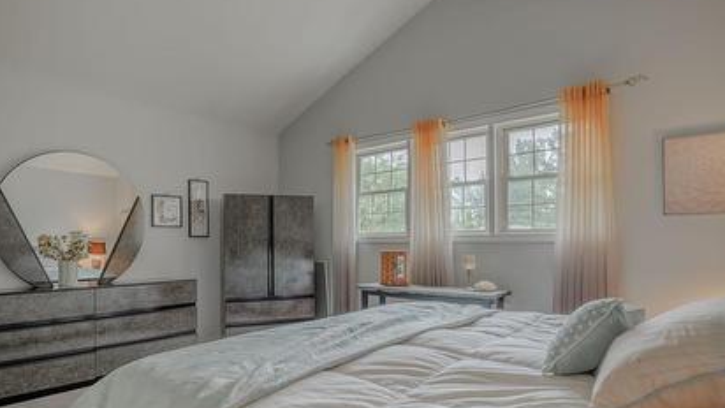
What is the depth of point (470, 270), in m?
3.797
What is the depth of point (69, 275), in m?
3.564
